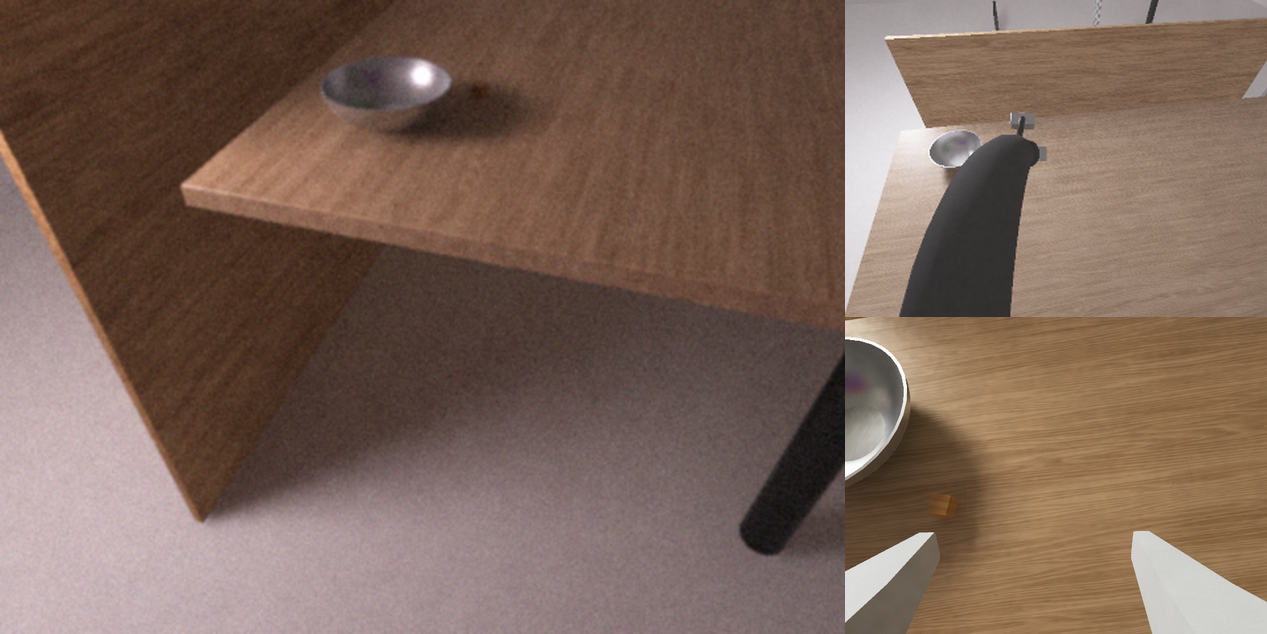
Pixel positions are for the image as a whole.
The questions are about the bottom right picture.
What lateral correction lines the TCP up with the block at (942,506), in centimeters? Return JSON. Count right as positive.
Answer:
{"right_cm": -9.8}
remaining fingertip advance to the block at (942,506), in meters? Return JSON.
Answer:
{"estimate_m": 0.146}
